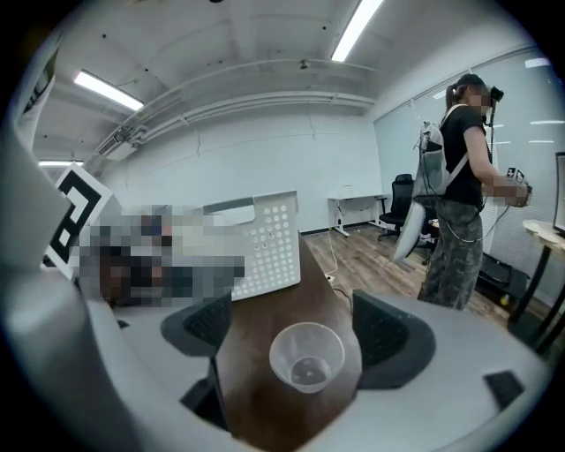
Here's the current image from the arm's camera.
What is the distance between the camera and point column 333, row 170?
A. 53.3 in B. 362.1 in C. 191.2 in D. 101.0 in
D
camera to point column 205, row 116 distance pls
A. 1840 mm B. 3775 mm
A
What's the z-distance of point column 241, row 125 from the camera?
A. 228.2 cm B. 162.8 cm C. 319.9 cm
A
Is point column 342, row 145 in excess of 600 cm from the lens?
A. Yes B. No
B
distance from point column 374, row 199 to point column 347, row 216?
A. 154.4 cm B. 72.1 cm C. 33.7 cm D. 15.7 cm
B
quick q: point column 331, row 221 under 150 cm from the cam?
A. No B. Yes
A
